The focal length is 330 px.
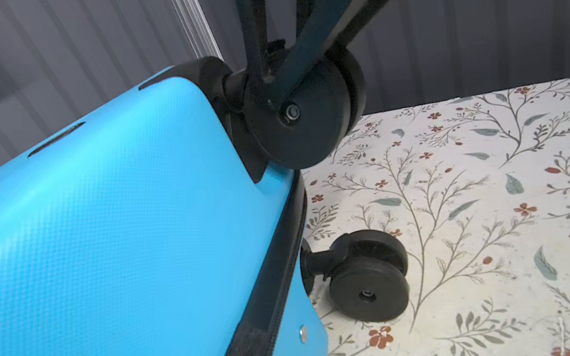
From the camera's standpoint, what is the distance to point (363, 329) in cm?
26.2

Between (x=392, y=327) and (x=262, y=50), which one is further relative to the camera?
(x=392, y=327)

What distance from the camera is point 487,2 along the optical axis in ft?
1.62

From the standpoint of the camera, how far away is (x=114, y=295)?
0.296ft

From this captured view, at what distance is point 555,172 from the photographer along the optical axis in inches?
12.85

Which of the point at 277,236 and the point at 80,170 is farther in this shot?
the point at 277,236

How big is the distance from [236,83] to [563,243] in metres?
0.26

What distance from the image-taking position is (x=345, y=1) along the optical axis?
123mm

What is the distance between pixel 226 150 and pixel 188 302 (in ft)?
0.25

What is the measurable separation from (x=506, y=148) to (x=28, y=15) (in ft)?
2.15

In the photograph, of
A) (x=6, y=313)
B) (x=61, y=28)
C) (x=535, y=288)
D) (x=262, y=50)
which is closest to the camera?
(x=6, y=313)

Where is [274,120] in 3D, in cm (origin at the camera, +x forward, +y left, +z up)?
(18.1, 0.7, 2.8)

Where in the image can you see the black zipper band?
[262, 330]

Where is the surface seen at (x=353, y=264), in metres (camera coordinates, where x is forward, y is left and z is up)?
(0.247, -0.049, -0.062)

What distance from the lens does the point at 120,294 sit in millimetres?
92

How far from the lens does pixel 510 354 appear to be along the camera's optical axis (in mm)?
214

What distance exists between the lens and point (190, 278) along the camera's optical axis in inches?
4.63

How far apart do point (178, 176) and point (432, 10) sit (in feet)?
1.70
